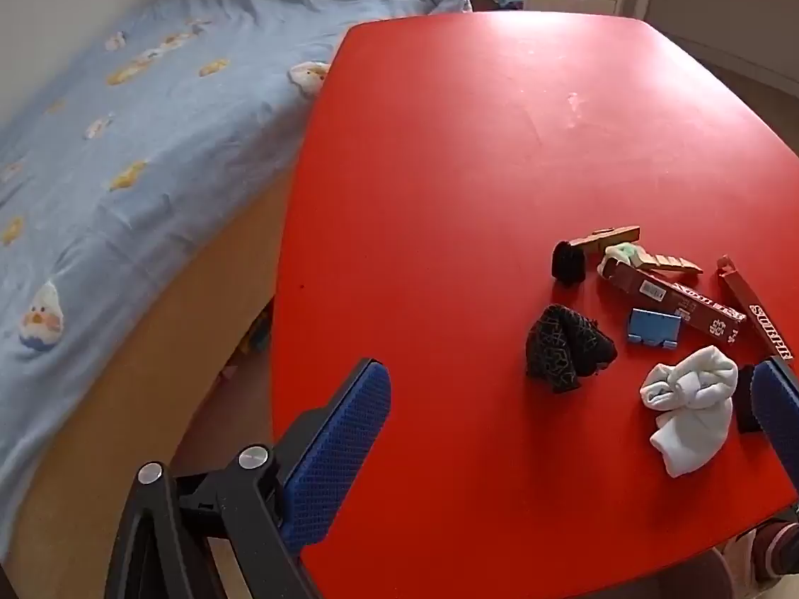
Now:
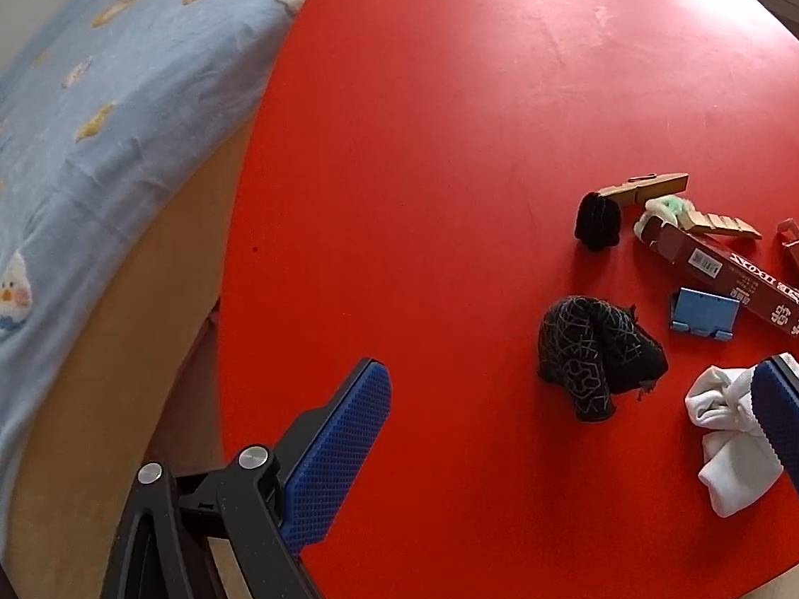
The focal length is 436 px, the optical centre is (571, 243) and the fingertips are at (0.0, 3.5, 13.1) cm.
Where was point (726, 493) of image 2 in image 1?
[675, 456]
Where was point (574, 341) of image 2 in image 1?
[548, 333]
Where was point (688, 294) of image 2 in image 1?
[639, 313]
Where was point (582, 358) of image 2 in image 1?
[554, 345]
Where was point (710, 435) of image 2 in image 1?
[662, 415]
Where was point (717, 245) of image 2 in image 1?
[662, 277]
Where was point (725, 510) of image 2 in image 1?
[675, 471]
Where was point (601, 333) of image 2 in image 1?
[568, 331]
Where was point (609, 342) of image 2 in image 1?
[574, 337]
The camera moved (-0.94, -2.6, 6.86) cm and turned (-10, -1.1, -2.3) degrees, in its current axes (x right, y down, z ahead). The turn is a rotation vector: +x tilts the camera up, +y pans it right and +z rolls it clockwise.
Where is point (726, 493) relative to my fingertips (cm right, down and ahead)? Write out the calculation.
Match in image 1: (675, 456)
Lens distortion: too large to triangulate
Depth ~ 14.1 cm
Right of the camera ~ 6.0 cm
Down from the camera ~ 9.7 cm
Offset = (right, down, depth) - fingertips = (6.0, 9.7, 14.1) - (0.0, 3.5, 13.1) = (6.0, 6.2, 1.0) cm
If I closed now, would that point be between the fingertips? no
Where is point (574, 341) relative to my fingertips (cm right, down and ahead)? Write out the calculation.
Match in image 1: (548, 333)
Lens distortion: small
Corrected for the turn = (548, 333) rotated by (10, 1.1, 2.3) degrees = (555, 255)
Shift in y = 255 - 341 = -86 px
Pixels from centre = 255 - 243 = 12 px
Depth = (focal length * move down - pixels from centre * move ahead) / shift = (436 * (-2.6) - 12 * 6.86) / (-86) = (-1133.6 - 82.32) / (-86) = -1215.92 / (-86) = 14.1 cm
Right of the camera = (x - centre x) * depth / focal length = (574 - 571) * 14.1 / 436 = 0.1 cm
Down from the camera = (y - centre y) * depth / focal length = (341 - 243) * 14.1 / 436 = 3.2 cm
Offset = (right, down, depth) - fingertips = (0.1, 3.2, 14.1) - (0.0, 3.5, 13.1) = (0.1, -0.3, 1.0) cm
If I closed now, would that point be between the fingertips? maybe
